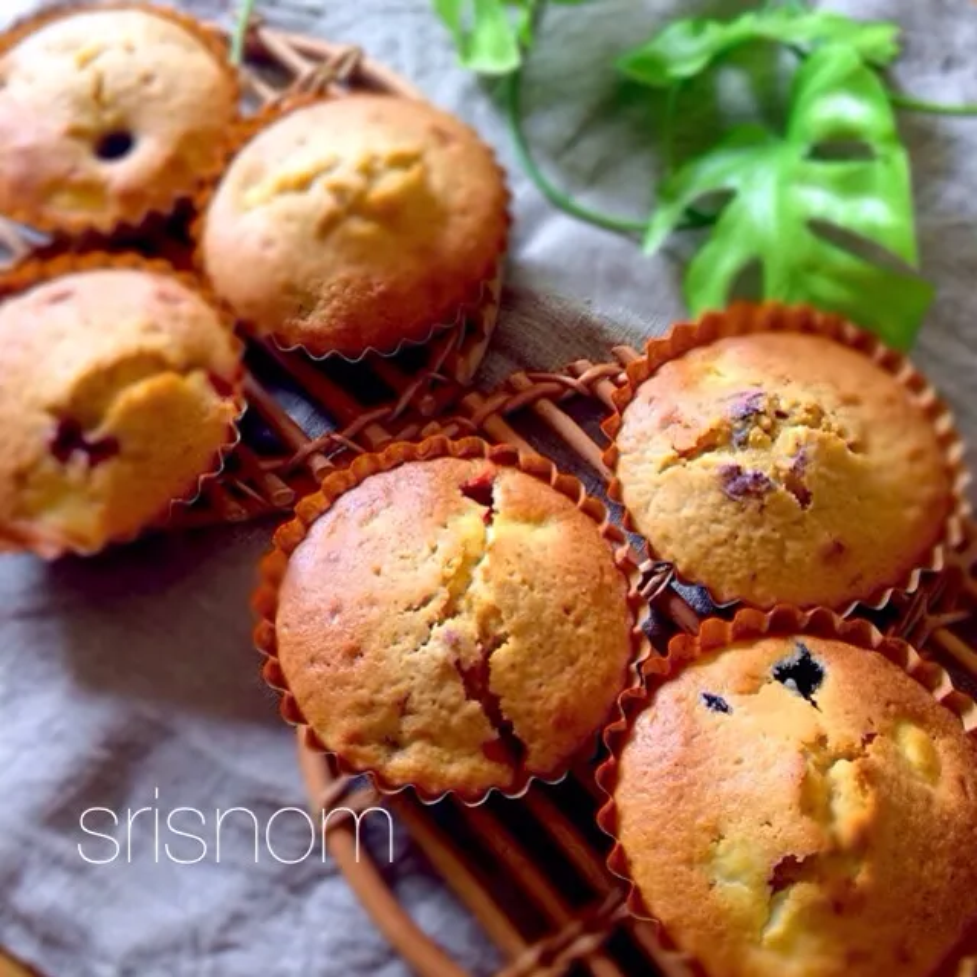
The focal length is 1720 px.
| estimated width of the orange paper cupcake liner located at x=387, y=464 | 73 mm |
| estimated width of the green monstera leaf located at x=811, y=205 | 56 mm |
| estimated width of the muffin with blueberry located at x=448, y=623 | 70 mm |
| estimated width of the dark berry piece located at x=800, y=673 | 10 mm |
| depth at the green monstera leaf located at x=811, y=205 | 360 mm |
